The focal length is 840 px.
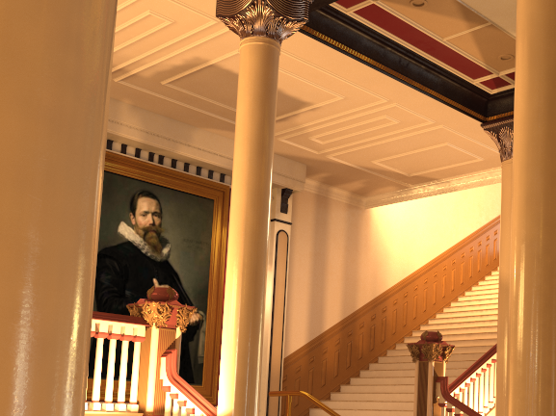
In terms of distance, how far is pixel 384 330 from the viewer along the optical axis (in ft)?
52.4

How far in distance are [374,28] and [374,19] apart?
14 centimetres

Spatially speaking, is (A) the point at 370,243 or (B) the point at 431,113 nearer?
(B) the point at 431,113

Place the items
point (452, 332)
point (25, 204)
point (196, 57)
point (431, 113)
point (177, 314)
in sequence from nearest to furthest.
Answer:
point (25, 204)
point (177, 314)
point (196, 57)
point (431, 113)
point (452, 332)

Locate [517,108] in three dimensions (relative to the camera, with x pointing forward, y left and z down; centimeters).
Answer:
(478, -136, -56)

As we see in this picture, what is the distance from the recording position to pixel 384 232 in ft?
53.8

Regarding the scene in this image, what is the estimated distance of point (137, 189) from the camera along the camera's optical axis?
12.4 metres

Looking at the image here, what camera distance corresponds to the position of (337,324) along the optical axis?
1513 centimetres

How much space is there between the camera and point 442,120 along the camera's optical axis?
39.1 ft

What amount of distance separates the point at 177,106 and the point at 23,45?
10.6m

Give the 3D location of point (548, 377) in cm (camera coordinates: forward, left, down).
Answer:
(427, -145, 89)

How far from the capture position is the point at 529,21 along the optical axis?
483 cm

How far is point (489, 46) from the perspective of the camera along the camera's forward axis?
30.6ft

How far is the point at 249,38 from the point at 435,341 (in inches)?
200

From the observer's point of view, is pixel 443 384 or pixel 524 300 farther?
pixel 443 384

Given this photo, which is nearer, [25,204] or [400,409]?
[25,204]

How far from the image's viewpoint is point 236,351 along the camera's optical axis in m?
6.98

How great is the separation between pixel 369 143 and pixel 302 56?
123 inches

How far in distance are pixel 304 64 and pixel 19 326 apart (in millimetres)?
9175

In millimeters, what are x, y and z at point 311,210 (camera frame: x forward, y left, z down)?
(15112, -617, 54)

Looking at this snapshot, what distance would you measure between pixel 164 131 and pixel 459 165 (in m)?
4.75

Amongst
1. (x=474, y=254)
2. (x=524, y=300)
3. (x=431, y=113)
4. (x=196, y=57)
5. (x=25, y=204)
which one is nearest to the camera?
(x=25, y=204)

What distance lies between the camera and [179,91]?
11.5 metres
